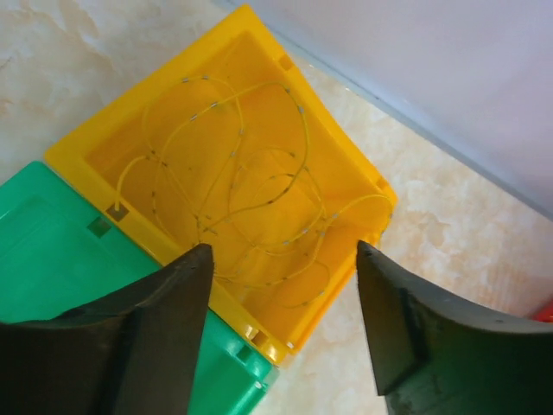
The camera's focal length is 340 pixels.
farther from viewpoint the square yellow plastic bin at pixel <156, 96> vs the green plastic bin at pixel <52, 251> = green plastic bin
line length the green plastic bin at pixel <52, 251> to the square yellow plastic bin at pixel <156, 96> (inches) = 5
the spot at pixel <423, 339> to the spot at pixel <109, 60> dist (inches) = 9
depth at the spot at pixel <506, 44> (inches) = 9
the spot at pixel <13, 264> observed depth (inches) = 7
